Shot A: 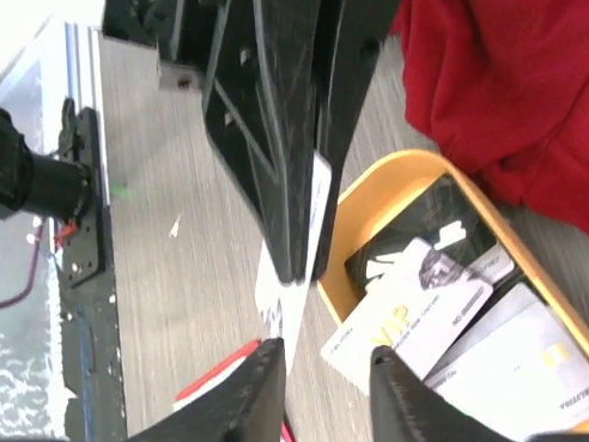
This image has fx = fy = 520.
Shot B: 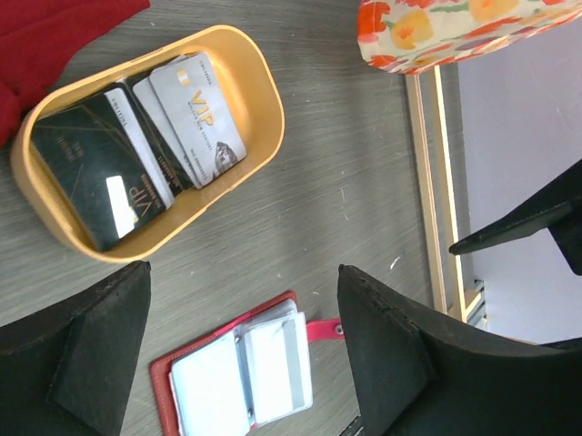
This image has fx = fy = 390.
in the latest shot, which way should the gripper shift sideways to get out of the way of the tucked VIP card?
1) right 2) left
1
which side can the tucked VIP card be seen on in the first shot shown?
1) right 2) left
1
